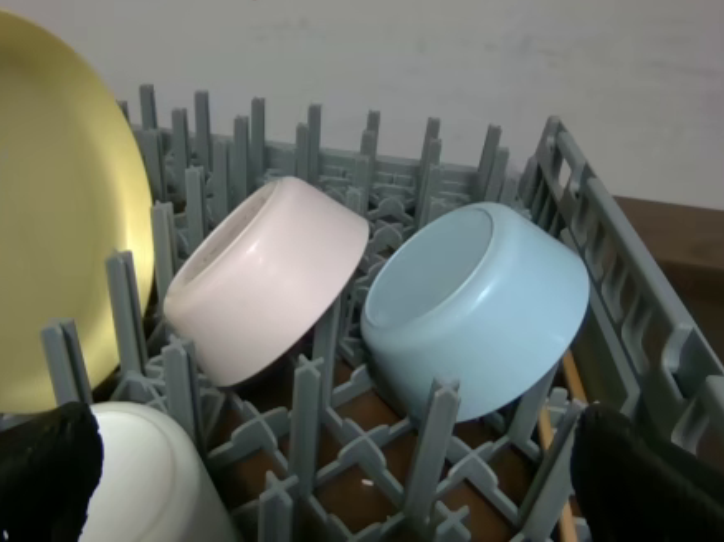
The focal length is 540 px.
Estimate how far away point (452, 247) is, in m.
0.266
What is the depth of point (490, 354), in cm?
22.7
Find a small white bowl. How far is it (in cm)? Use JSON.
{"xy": [265, 275], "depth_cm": 23.8}
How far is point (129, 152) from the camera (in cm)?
32.4
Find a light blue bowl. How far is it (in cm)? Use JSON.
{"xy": [475, 309], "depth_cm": 22.6}
